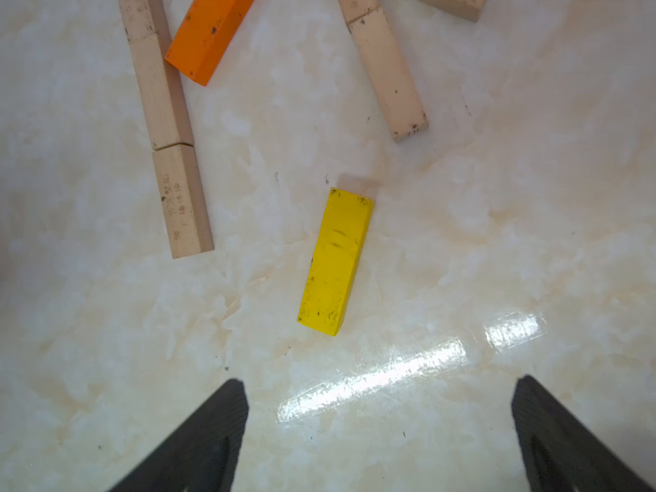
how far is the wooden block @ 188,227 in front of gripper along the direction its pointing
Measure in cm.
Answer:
13.6 centimetres more.
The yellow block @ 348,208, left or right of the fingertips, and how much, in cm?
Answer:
Approximately 1.9 centimetres to the left.
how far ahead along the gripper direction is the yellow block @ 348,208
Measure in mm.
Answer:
About 126 millimetres, forward only.
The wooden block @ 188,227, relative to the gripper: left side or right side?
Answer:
Left, no doubt.
